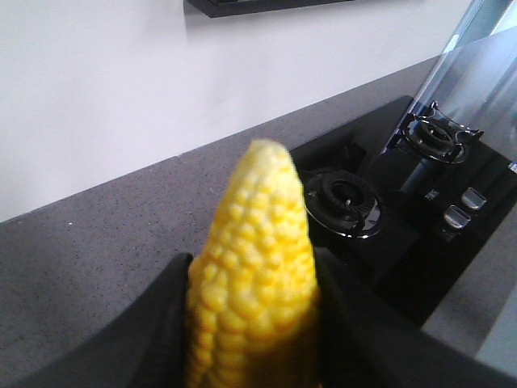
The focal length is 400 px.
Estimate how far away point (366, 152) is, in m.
0.946
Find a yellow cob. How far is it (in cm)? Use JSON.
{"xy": [254, 293], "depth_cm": 9.3}
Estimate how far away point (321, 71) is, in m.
0.986
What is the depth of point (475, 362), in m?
0.065
